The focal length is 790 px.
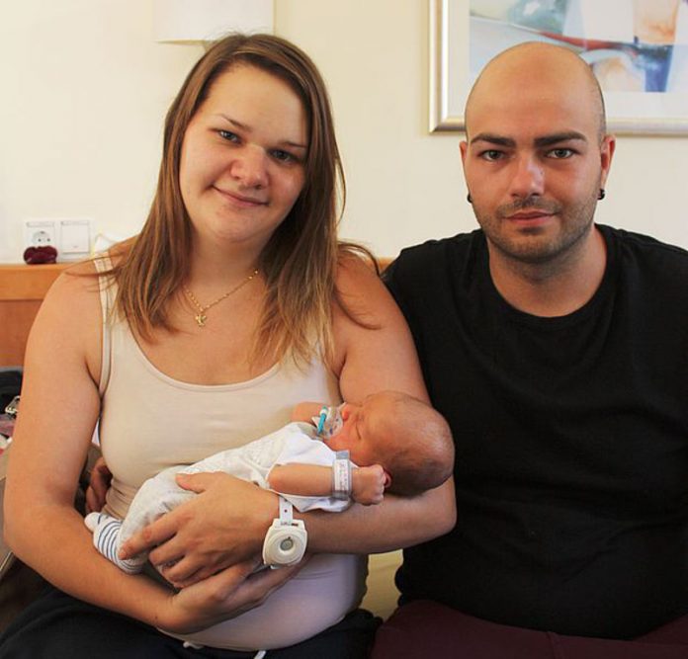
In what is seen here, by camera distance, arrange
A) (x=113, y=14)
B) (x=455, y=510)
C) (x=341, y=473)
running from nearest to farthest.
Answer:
(x=341, y=473), (x=455, y=510), (x=113, y=14)

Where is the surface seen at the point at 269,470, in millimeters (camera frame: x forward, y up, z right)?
(1134, -203, -107)

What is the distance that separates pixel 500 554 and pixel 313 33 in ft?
5.25

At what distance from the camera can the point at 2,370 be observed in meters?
1.95

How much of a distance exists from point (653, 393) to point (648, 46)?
1471mm

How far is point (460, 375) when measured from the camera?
4.56 feet

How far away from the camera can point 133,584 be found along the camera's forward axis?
1185 mm

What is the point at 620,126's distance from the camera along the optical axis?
2.40 meters

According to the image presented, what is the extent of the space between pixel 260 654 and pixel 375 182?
1.52 meters

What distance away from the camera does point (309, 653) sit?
122 cm

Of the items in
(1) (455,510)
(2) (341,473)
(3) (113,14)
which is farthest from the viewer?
(3) (113,14)

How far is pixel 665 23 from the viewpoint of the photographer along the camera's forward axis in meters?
2.36

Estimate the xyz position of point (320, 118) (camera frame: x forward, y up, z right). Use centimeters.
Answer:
(132, 35, -4)

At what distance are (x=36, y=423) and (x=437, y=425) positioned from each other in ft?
2.13

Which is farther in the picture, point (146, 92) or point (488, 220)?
point (146, 92)

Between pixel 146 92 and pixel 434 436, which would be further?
pixel 146 92

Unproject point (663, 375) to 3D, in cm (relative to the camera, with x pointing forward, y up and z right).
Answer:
(134, -8, 54)

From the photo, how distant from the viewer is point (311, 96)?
1309 millimetres

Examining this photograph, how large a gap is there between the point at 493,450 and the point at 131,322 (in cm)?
65

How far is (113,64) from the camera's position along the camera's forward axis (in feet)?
7.39

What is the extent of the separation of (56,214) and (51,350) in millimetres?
1113

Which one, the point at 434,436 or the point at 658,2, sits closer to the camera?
the point at 434,436

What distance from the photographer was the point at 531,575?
131cm
